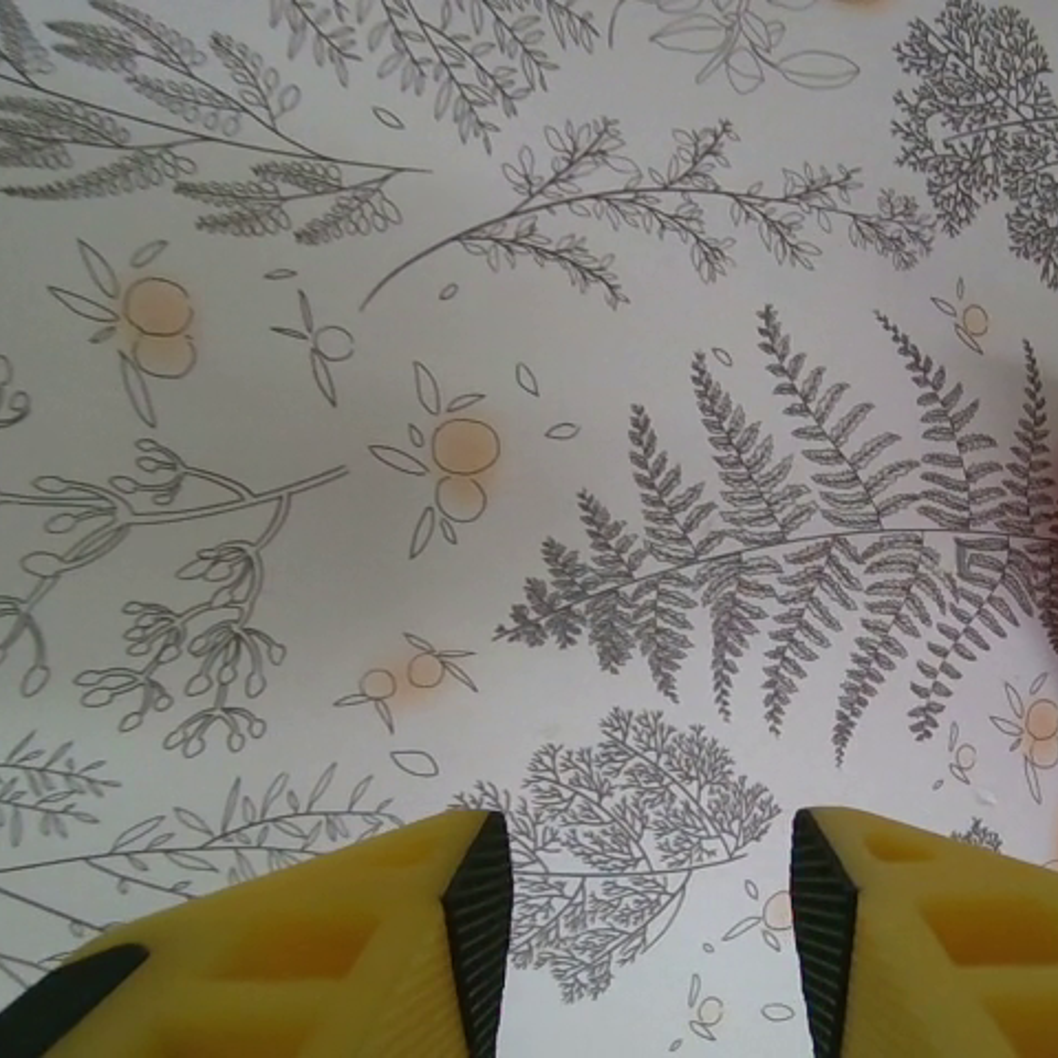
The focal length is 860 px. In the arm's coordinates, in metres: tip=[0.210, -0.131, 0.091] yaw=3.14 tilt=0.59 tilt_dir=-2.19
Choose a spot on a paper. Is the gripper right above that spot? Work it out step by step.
Paper: pixel (536, 408)
Where the gripper would land: (504, 715)
Offset right in the picture ≈ 0.008 m
Offset up in the picture ≈ 0.060 m
Picture right, in the arm's axes = (cos(yaw), sin(yaw)) = (cos(3.14), sin(3.14)) = (-1.000, 0.002)
Picture up, in the arm's axes = (-sin(yaw), cos(yaw)) = (-0.002, -1.000)
Move = offset right · picture right + offset up · picture up = 0.008 · (-1.000, 0.002) + 0.060 · (-0.002, -1.000) = (-0.008, -0.060) m
Target = tip + move = (0.210, -0.131) + (-0.008, -0.060) = (0.202, -0.191) m
Distance to move = √((-0.008)² + (-0.060)²) = 0.061 m
Lined up (within 0.02 m)? 0.061 ≥ 0.02, so no
